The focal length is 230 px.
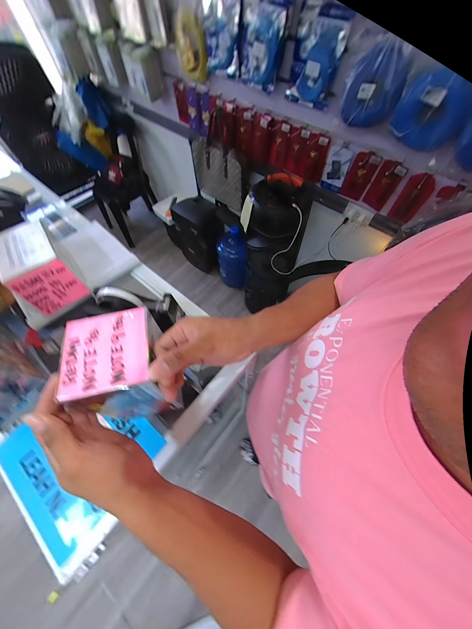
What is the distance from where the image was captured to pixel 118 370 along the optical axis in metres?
0.248

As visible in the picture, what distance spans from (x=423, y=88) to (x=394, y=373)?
0.837 metres

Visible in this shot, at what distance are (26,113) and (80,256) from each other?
166.0cm

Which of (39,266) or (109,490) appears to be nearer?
(109,490)

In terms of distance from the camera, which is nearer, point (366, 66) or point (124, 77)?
point (366, 66)

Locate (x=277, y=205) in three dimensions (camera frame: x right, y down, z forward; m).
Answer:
(0.172, -0.448, 0.936)

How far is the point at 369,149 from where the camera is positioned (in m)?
0.787

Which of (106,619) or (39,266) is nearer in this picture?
(39,266)

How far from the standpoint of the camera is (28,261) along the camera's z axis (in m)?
0.400

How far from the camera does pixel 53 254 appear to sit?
1.324ft

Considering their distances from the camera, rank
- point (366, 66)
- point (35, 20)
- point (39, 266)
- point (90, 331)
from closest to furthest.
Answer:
point (90, 331) < point (39, 266) < point (366, 66) < point (35, 20)

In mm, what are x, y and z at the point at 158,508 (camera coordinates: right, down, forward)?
(-80, 200, 235)

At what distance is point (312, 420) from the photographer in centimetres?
23.4

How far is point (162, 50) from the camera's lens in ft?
2.907

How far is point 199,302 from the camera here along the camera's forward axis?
1689 millimetres

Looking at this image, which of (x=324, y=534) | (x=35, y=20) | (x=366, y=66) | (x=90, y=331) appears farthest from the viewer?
(x=35, y=20)

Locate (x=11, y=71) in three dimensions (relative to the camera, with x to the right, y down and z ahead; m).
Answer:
(-1.223, -1.326, 1.241)

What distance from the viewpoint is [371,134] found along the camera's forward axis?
746 millimetres

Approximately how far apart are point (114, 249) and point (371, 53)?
912 mm

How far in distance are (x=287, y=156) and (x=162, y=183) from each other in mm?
1076

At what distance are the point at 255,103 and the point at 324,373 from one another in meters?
1.116

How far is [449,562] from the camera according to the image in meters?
0.128

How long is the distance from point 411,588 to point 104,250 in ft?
2.212
